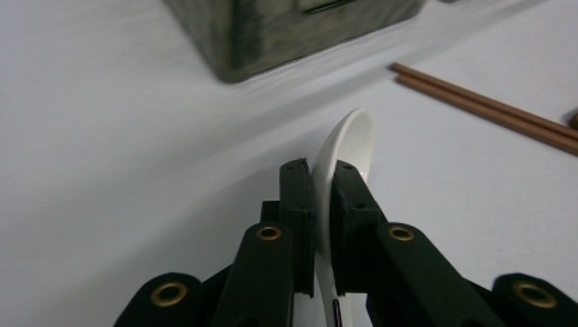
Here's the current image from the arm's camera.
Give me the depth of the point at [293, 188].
8.7 cm

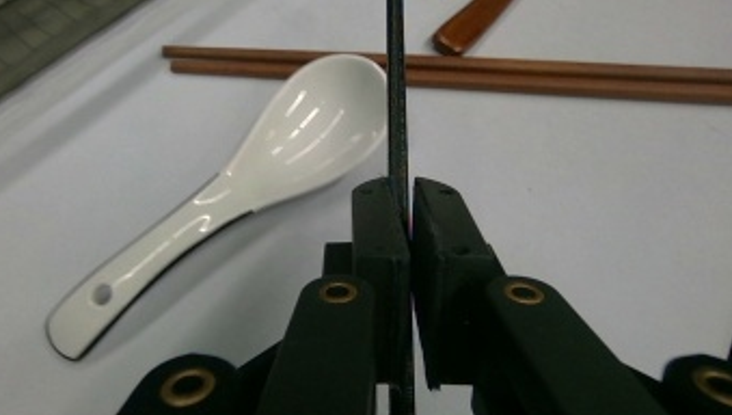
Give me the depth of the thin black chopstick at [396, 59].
12.6 cm

